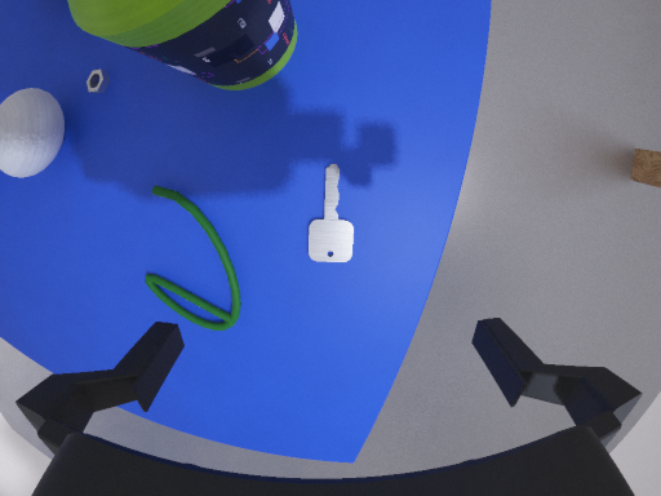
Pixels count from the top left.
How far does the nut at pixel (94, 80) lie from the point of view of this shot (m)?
0.137 m

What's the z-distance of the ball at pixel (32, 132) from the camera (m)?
0.107 m

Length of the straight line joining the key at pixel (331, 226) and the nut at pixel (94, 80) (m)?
0.204 m

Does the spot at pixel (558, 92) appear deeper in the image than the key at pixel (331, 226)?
yes

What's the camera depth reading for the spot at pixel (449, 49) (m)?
0.140 m

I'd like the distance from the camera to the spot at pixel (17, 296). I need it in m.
0.203 m

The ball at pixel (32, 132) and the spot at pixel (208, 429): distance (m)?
0.308 m

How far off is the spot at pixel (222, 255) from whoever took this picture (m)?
0.177 m

